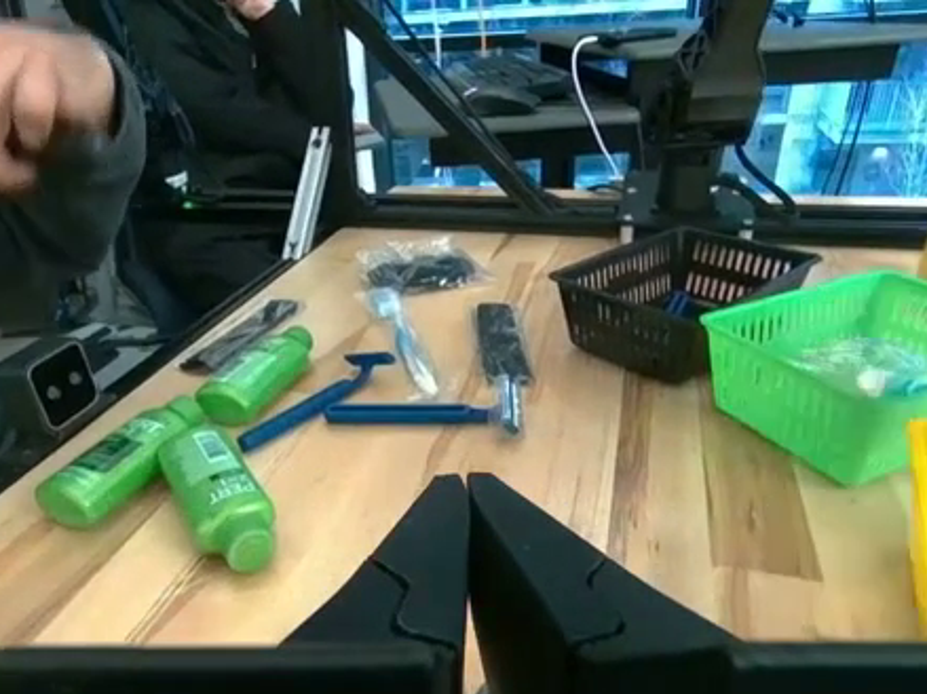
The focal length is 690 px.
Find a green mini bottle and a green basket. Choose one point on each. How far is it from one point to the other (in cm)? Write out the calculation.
Green mini bottle: pixel (265, 370), depth: about 42.6 cm
Green basket: pixel (839, 429), depth: about 31.6 cm
Offset across the image: about 29.0 cm
Depth offset = 42.6 - 31.6 = 11.0 cm
Distance = sqrt(offset across the image^2 + depth offset^2) = sqrt(29.0^2 + 11.0^2) = 31.0 cm
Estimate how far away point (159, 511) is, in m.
0.345
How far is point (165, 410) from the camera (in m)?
0.385
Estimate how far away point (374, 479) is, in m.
0.358
